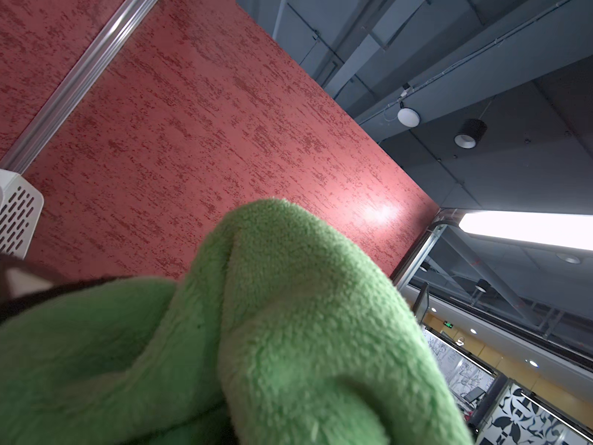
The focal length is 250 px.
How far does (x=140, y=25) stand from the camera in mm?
602

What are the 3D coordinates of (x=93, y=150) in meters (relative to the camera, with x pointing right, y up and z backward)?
(-0.522, 0.173, -0.597)

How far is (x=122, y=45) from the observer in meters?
0.59

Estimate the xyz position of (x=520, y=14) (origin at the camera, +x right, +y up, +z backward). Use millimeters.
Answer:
(1376, 1208, -1648)

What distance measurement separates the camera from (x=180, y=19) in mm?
625

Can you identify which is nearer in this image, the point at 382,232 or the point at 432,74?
the point at 382,232

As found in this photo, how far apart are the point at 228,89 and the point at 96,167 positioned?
39.6cm

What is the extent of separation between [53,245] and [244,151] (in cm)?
54.4

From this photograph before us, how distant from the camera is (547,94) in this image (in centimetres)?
226.9

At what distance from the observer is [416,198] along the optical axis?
841 millimetres

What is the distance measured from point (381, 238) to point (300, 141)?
38.4cm

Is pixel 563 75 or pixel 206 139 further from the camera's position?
pixel 563 75

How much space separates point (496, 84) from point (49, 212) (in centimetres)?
266.3

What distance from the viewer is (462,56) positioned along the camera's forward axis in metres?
2.05

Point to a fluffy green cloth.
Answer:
[271, 327]

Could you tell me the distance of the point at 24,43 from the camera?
1.378 feet

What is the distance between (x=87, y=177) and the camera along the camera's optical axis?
598 mm

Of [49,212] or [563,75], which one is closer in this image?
[49,212]
